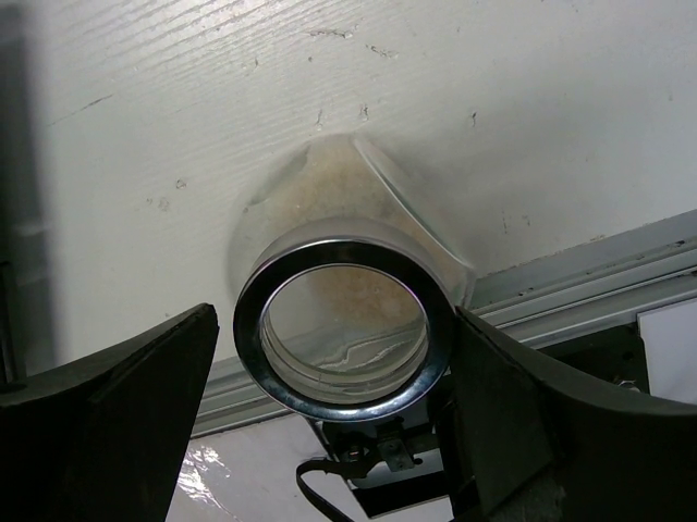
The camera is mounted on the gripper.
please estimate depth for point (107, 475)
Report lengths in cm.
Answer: 8.2 cm
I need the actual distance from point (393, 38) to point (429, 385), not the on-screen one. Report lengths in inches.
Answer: 5.8 in
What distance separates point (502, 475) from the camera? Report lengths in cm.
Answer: 9.6 cm
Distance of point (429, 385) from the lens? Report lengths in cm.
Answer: 14.0 cm
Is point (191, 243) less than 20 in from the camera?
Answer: yes
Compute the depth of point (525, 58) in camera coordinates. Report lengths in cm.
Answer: 18.7 cm
